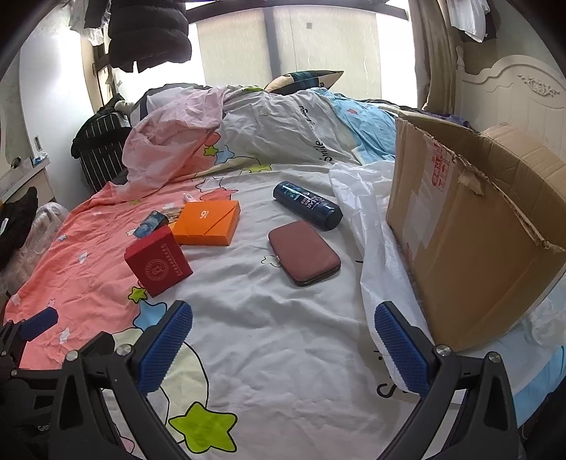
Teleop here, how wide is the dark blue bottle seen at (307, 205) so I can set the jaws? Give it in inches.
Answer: about 1.7 inches
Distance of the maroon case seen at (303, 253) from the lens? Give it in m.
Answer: about 0.260 metres
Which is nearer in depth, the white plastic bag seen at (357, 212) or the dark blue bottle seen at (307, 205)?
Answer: the white plastic bag
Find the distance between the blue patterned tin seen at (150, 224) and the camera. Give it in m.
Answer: about 0.335 metres
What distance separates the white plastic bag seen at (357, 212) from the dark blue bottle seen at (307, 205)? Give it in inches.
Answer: about 3.6 inches
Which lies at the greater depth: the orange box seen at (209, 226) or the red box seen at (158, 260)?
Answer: the orange box
